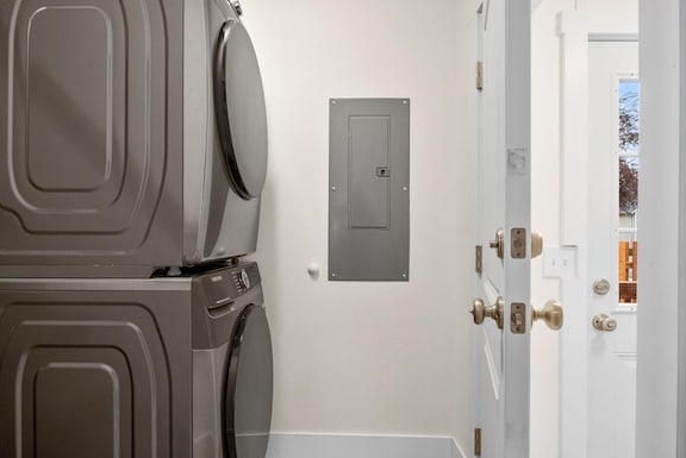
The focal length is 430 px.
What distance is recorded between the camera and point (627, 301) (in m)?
1.96

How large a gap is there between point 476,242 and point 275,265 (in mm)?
1031

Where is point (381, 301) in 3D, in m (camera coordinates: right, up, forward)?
(0.20, -0.39, 2.28)

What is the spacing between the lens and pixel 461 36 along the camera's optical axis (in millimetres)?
2167

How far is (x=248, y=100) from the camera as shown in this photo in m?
1.59

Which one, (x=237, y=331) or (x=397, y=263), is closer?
(x=237, y=331)

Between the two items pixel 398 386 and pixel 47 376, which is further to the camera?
pixel 398 386

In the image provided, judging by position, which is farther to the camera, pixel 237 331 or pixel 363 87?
pixel 363 87

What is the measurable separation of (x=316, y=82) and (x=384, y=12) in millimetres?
510

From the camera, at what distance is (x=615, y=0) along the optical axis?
1926 millimetres

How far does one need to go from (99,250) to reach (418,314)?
5.18ft

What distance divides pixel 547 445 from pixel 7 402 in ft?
6.63

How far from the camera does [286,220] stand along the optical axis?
2.28m

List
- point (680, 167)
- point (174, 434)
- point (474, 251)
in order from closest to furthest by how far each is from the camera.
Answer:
point (680, 167)
point (174, 434)
point (474, 251)

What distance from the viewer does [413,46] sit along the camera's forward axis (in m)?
2.29

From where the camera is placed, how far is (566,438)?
1864 millimetres

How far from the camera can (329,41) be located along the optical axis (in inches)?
90.2

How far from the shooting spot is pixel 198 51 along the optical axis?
123 cm

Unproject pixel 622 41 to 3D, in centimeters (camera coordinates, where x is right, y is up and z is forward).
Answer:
(124, 84, 196)

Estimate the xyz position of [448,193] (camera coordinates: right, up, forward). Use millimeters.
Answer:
(556, 188, 2292)

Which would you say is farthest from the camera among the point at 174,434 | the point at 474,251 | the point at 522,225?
the point at 474,251

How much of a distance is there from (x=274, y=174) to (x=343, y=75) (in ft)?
2.09

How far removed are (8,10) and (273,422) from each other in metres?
2.03
